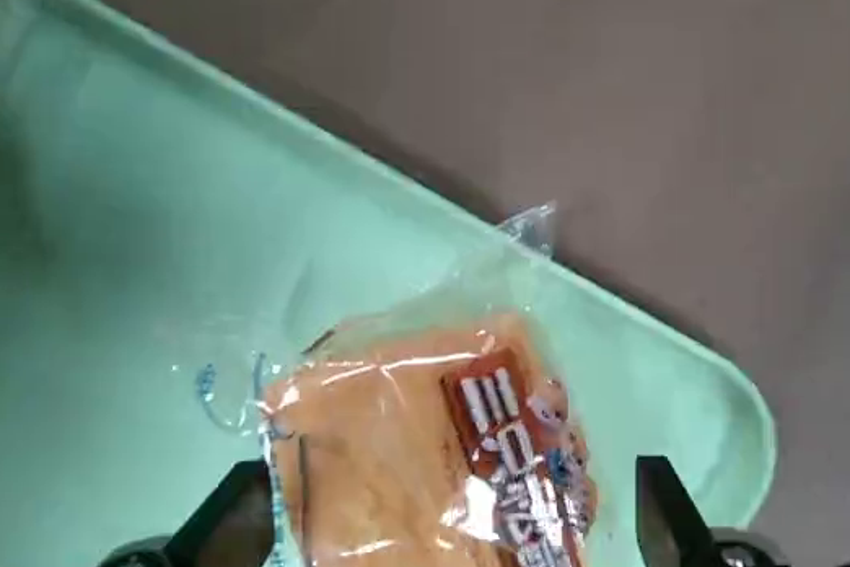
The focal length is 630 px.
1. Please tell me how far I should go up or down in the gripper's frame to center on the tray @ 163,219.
5.6 centimeters up
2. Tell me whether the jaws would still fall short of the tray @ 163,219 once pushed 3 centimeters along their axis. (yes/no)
yes
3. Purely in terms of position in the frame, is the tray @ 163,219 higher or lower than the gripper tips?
higher
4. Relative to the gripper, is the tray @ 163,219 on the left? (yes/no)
yes
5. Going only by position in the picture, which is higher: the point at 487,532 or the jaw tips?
the jaw tips
